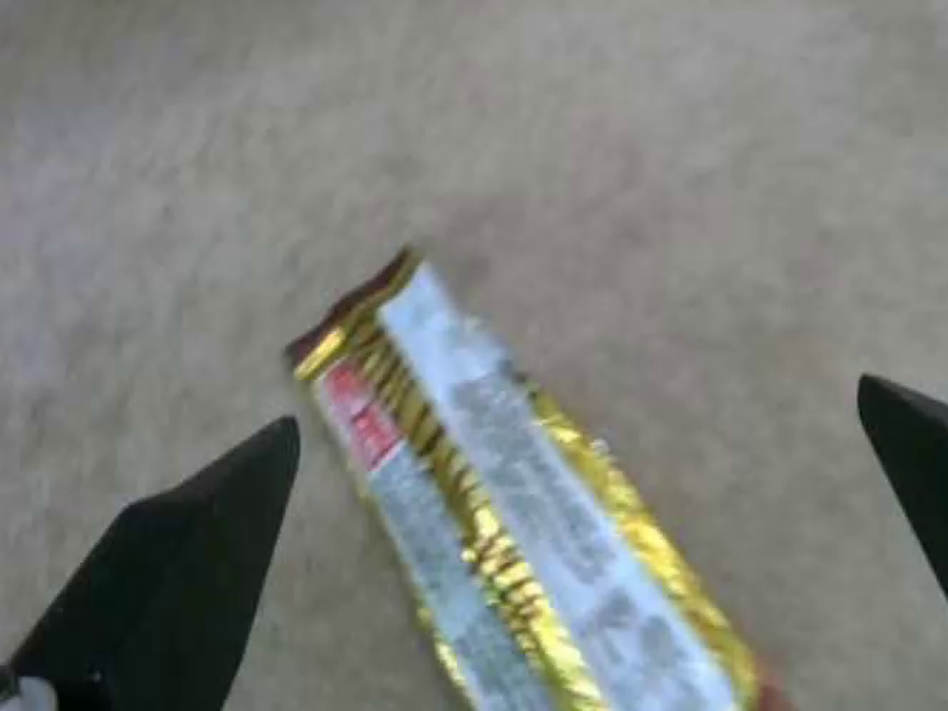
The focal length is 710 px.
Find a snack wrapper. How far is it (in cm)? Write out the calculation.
Pixel: (540, 558)
Endpoints: (431, 637), (654, 522)
Size in pixels = √((654 - 431)² + (637 - 522)²) = 251 px
Actual size ≈ 7.2 cm
Depth = focal length · actual size / size in pixels = 710 · 7.2 / 251 = 20.4 cm
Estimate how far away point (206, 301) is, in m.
0.247
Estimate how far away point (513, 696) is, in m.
0.195
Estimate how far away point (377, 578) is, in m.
0.208
